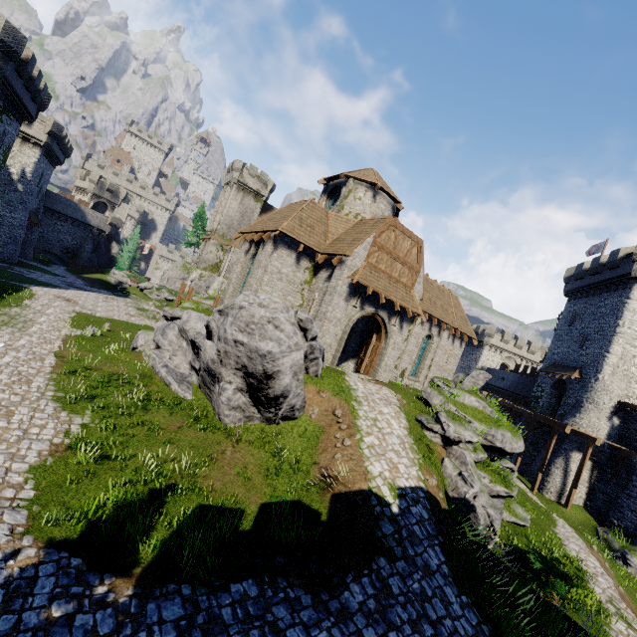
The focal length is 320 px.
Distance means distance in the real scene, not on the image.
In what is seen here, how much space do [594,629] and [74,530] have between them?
1572 centimetres

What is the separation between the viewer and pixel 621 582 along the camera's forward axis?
54.1 ft

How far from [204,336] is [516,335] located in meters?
55.1

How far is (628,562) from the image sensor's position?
19.1 m

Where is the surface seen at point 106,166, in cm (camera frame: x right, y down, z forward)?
(-4937, -3527, 7400)

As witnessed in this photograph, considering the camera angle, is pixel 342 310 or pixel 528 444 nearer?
pixel 342 310

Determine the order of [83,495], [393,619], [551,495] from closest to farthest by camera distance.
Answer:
[393,619] → [83,495] → [551,495]

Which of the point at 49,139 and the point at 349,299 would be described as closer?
the point at 349,299

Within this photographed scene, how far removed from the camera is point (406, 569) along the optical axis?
8195 mm

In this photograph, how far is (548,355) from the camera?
35875 millimetres

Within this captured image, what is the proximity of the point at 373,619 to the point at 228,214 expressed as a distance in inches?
2293

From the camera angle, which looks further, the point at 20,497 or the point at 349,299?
the point at 349,299

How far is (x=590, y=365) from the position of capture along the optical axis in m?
28.7

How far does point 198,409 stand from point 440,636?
10.9 metres

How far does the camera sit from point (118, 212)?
243 ft

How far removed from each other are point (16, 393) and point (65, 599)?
8451 millimetres

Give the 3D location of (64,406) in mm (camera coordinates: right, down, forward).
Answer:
(-9064, 3139, 11352)

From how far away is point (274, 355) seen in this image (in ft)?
38.3

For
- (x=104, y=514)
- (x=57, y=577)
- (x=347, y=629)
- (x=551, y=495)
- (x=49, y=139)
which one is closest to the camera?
(x=57, y=577)

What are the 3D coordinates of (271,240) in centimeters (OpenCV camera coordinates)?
(-272, -449, 1830)

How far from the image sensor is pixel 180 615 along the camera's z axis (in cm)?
596

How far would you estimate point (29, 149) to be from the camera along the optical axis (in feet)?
120

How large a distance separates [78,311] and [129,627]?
2571cm
